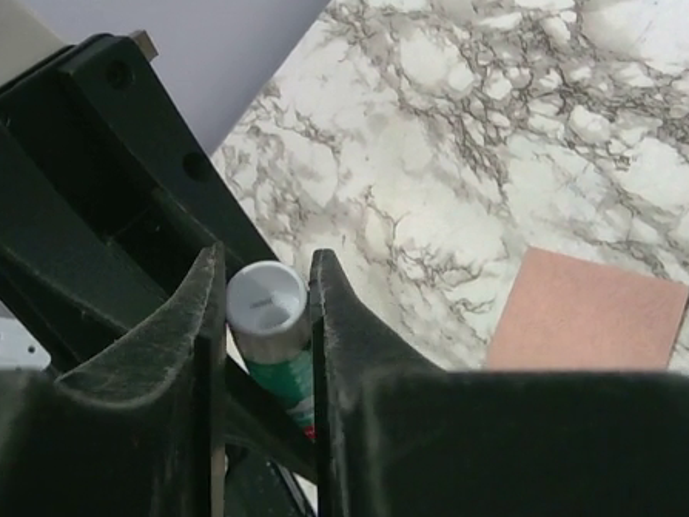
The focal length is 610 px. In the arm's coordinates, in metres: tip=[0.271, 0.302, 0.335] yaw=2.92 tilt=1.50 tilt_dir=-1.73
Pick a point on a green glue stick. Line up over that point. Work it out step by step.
Green glue stick: at (265, 293)
Spot straight below the gripper: (632, 454)
Gap right in the image: about 0.004 m
Gap up in the image: about -0.012 m, after correcting for the viewing angle (in raw pixels, the point is above the landing spot)
Image right, in the arm's axes = (cos(yaw), sin(yaw)) = (cos(2.92), sin(2.92)) = (-0.976, 0.220)
Image up, in the arm's axes = (-sin(yaw), cos(yaw)) = (-0.220, -0.976)
Move = gap right * image right + gap up * image up = 0.004 * (-0.976, 0.220) + (-0.012) * (-0.220, -0.976) = (-0.001, 0.013) m
Goal = tip + move = (0.271, 0.302) + (-0.001, 0.013) = (0.270, 0.315) m
Length of the move = sqrt((-0.001)^2 + 0.013^2) = 0.013 m
Lined up already (within 0.02 m)? 0.013 < 0.02, so yes
